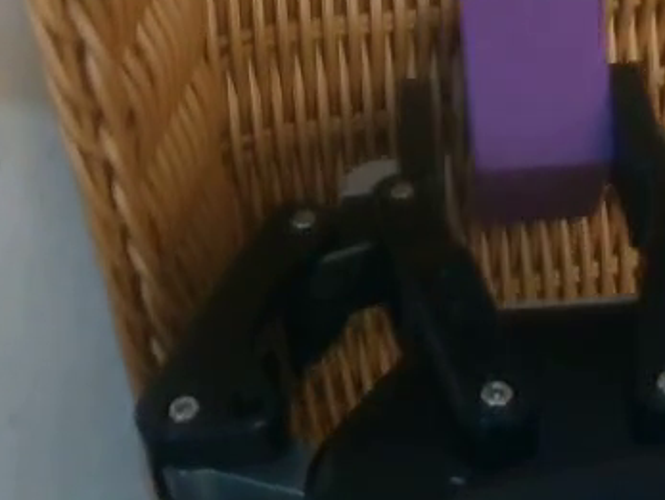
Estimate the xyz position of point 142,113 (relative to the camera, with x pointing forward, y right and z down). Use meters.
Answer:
(0.235, -0.038, -0.027)

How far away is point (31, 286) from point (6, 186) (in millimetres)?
29

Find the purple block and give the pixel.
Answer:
(529, 94)

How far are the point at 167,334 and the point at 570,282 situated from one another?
0.121 metres

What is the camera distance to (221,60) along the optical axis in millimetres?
279

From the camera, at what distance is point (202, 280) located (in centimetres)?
26.8

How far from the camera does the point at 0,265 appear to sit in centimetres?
31.0

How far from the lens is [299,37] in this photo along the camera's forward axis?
0.912 ft

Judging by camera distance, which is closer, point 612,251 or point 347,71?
point 347,71

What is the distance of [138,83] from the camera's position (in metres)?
0.232

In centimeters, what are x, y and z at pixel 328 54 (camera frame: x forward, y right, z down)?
(28.0, -0.1, -4.7)

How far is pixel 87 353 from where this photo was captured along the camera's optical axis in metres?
0.326

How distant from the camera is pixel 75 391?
13.05 inches

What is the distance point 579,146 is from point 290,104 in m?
0.097

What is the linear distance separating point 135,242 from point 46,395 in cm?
11.0

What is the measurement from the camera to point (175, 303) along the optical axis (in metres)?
0.251

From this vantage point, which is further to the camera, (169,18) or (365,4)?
(365,4)

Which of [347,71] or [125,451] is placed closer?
[347,71]
